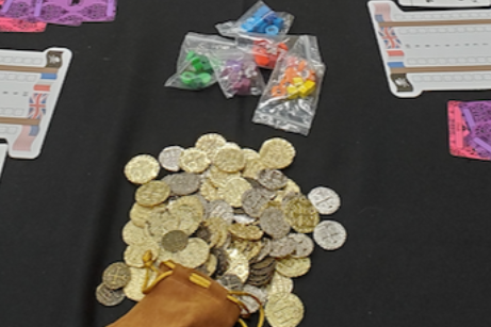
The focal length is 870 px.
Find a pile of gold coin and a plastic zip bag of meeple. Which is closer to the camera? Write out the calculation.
Pile of gold coin: pixel (226, 223), depth ≈ 74.6 cm
Plastic zip bag of meeple: pixel (293, 88), depth ≈ 82.8 cm
Depths: 74.6 < 82.8
Closer to the camera: pile of gold coin
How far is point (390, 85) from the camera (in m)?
0.84
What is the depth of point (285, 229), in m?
0.74
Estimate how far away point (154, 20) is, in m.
0.89
